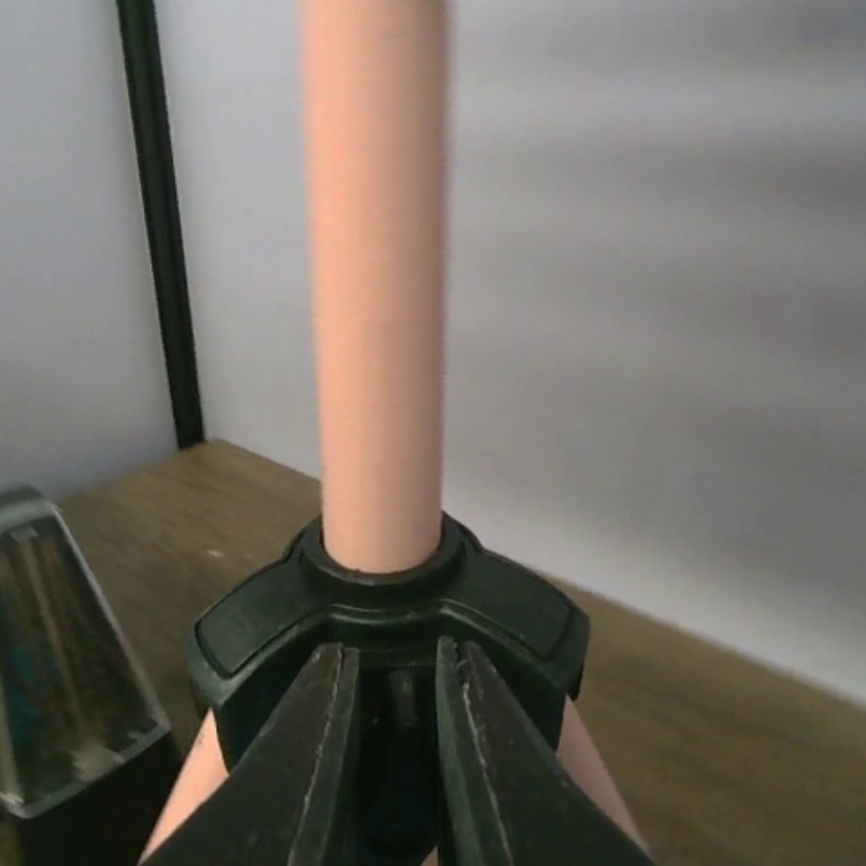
> If a robot used the metronome at pixel (71,740)'s position as its estimate of where the pink post at pixel (376,53) is, which way would that estimate be off in the image, right or left?
1: left
2: right
1: left
> Put a dot at the midpoint of the pink post at pixel (376,53) and the metronome at pixel (71,740): is the metronome at pixel (71,740) to the dot's right or left?
1: right
2: left
2: left
